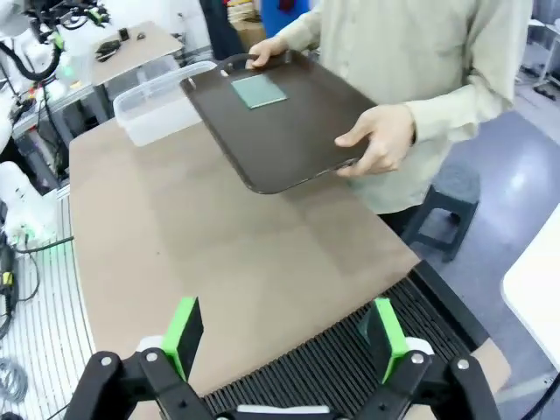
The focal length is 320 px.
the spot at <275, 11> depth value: 184.1 centimetres
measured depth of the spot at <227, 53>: 265.1 centimetres
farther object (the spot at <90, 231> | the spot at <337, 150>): The spot at <90, 231>
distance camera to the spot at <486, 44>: 37.9 centimetres
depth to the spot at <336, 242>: 57.6 centimetres
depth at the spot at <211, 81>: 61.5 centimetres
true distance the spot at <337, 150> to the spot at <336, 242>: 18.3 centimetres
